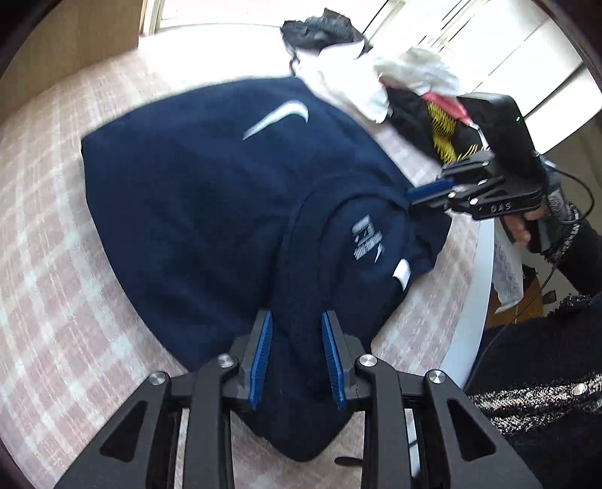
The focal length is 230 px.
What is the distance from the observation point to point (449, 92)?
0.306 meters

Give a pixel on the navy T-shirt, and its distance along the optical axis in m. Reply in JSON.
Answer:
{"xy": [196, 196], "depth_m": 0.152}

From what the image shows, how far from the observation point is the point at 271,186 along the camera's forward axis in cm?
17.1

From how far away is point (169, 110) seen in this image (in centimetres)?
16.1

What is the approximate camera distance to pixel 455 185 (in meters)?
0.208

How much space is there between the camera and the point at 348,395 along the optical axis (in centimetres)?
6.4

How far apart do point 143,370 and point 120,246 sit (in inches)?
3.23

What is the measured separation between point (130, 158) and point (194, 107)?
3.12 inches

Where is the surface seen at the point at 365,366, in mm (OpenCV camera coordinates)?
(24, 40, 73)

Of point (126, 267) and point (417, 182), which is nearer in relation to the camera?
point (126, 267)

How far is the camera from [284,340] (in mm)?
142

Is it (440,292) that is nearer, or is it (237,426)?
(237,426)

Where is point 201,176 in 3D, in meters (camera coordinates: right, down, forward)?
(-0.072, -0.059, 0.155)

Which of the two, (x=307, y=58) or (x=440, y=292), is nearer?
(x=440, y=292)

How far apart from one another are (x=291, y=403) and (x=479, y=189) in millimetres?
254

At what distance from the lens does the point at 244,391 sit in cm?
6.5

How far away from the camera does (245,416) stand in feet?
0.374

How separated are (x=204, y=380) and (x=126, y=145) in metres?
0.190
